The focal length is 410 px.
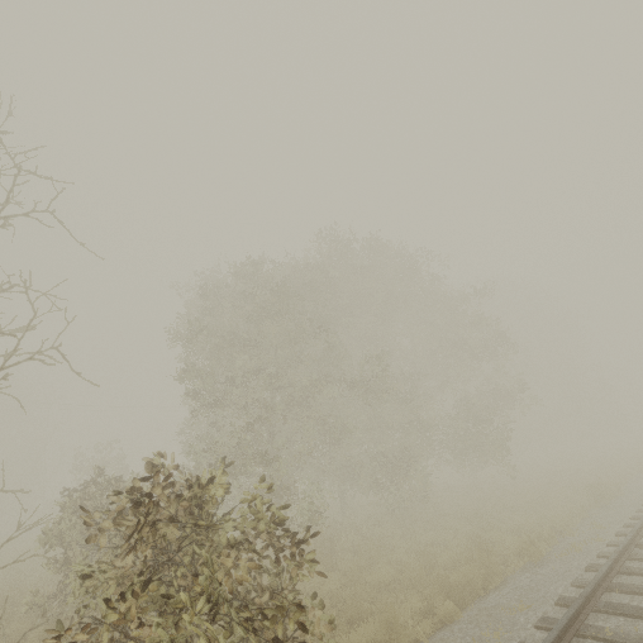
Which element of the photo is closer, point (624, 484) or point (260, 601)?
point (260, 601)

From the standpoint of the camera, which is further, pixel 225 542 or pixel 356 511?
pixel 356 511

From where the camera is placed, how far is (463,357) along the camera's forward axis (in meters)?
22.2

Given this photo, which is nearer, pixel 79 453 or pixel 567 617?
pixel 567 617

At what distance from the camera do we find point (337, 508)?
2158cm

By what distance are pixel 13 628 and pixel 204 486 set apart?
901cm

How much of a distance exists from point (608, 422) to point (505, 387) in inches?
1148

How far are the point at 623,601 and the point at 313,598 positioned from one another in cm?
526

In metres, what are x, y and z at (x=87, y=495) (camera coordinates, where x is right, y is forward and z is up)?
(-6.82, 11.23, -5.10)

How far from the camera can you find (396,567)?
1130cm

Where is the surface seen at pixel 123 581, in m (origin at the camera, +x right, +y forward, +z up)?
(-2.69, 5.26, -3.53)

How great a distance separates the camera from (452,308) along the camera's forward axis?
78.8 ft

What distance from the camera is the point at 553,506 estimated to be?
15955 mm

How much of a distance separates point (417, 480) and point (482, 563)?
842 cm

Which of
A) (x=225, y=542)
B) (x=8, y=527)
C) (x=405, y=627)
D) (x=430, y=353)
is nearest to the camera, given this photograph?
(x=225, y=542)

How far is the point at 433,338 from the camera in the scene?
941 inches

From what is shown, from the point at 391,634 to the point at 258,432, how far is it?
757 cm

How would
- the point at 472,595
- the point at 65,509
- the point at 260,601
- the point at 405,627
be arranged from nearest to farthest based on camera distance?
the point at 260,601 → the point at 405,627 → the point at 472,595 → the point at 65,509
